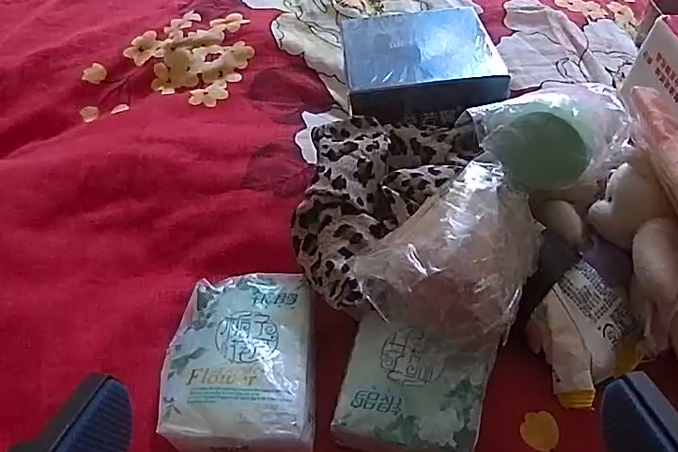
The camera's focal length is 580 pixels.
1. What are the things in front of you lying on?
A red floral bedcover
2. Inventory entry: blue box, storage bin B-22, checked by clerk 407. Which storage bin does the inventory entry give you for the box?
B-22
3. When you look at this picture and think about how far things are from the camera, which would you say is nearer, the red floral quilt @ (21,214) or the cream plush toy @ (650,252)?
the cream plush toy
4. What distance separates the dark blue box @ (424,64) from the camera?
26.5cm
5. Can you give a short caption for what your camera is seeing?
Household items on red floral fabric
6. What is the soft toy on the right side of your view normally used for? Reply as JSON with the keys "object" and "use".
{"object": "soft toy", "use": "playing with or cuddling"}
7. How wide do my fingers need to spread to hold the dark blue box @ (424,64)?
7.4cm
